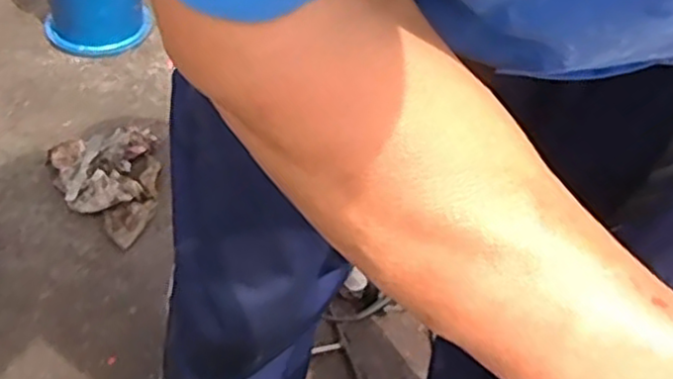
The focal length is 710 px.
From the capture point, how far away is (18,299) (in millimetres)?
1158

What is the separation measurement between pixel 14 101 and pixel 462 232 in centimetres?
146.0

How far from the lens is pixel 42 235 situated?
1.243 meters

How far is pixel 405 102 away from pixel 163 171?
1.149 metres

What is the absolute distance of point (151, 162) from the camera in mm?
1336

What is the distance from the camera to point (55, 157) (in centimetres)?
130.8

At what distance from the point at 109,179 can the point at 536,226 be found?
114.2 cm

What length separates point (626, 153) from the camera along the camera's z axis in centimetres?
52.2

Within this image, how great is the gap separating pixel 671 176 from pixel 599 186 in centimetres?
5.9

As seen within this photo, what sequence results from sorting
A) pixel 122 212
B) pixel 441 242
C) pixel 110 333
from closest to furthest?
1. pixel 441 242
2. pixel 110 333
3. pixel 122 212

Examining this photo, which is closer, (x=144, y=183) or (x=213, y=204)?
(x=213, y=204)

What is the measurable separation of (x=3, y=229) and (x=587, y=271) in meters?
1.204

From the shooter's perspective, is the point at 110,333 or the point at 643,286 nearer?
the point at 643,286

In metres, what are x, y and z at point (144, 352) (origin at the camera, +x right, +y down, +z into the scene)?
(-0.308, 0.260, 1.125)

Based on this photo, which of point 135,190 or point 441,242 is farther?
point 135,190

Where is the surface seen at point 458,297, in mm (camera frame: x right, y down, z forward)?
(41, 37, 256)

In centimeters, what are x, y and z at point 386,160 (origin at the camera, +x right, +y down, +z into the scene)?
(1.6, -1.0, 24.4)

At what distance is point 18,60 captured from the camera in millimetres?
1580

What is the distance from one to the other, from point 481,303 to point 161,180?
1.147 metres

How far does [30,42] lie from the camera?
1.630 m

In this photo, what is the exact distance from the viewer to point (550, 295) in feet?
0.826

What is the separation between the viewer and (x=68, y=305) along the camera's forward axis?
1.160 m

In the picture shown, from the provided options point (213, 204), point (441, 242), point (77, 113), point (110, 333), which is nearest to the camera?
point (441, 242)
